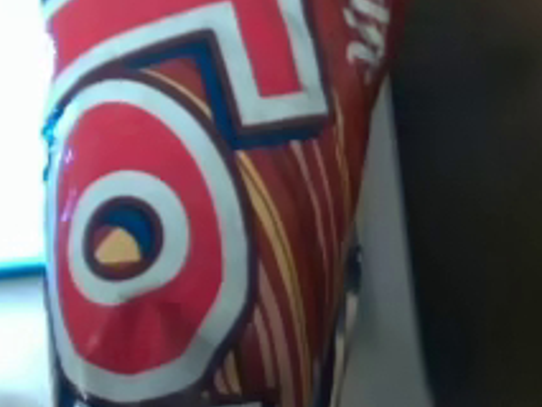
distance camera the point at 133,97 76 mm
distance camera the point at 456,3 179 mm
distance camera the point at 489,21 176 mm
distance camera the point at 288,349 75 mm
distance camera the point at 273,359 74 mm
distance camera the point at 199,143 75 mm
